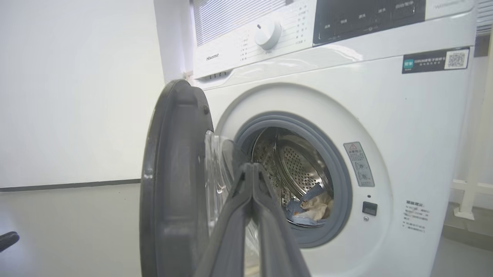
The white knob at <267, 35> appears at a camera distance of 36.3 cm.
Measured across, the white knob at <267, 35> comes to 4.9 cm.
